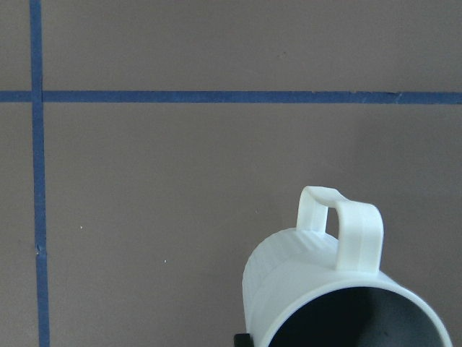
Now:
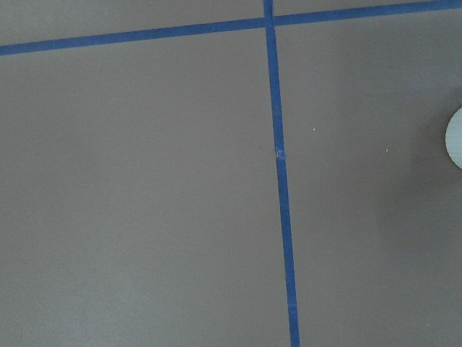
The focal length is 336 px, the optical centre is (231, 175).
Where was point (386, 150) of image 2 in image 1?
[166, 261]
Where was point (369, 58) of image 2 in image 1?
[151, 150]
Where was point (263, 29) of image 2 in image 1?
[30, 104]
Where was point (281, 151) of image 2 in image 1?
[42, 248]
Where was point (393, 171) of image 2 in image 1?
[173, 287]
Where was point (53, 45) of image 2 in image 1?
out of view
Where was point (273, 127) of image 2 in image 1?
[34, 219]
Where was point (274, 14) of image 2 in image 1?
[43, 89]
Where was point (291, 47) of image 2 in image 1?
[60, 128]
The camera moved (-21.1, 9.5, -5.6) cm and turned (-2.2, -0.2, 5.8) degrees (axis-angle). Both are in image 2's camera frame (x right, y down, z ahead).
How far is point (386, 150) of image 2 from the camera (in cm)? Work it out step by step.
In image 1: (166, 261)
Lens distortion: small
With the camera's turn undone = (166, 261) rotated by (2.2, 0.2, -5.8) degrees = (176, 253)
Parallax in x = 176 - 386 = -210 px
Pixels from centre = 176 - 231 = -55 px
Depth = (focal length · move right - pixels from centre · move ahead) / parallax = (336 · (-21.1) - (-55) · (-5.6)) / (-210) = (-7089.6 - 308) / (-210) = -7397.6 / (-210) = 35.2 cm
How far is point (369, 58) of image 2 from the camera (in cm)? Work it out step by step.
In image 1: (151, 150)
Lens distortion: small
With the camera's turn undone = (151, 150) rotated by (2.2, 0.2, -5.8) degrees = (149, 145)
Parallax in x = 149 - 369 = -220 px
Pixels from centre = 149 - 231 = -82 px
Depth = (focal length · move right - pixels from centre · move ahead) / parallax = (336 · (-21.1) - (-82) · (-5.6)) / (-220) = (-7089.6 - 459.2) / (-220) = -7548.8 / (-220) = 34.3 cm
